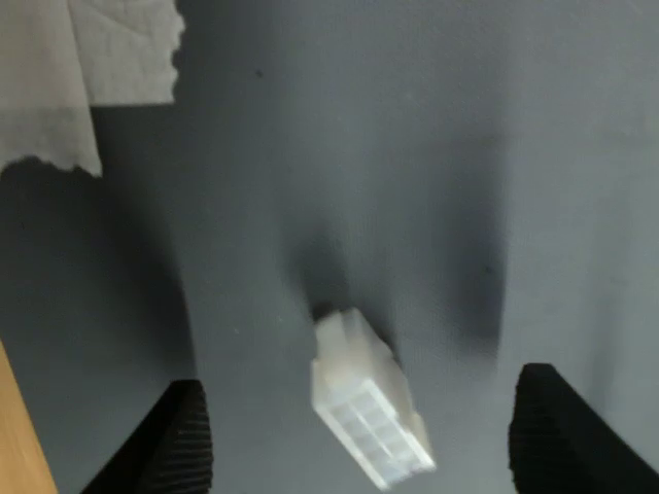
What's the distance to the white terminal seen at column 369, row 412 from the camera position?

approx. 11.0cm

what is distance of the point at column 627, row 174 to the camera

approx. 11.6cm

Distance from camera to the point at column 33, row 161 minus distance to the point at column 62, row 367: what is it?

approx. -2.1cm

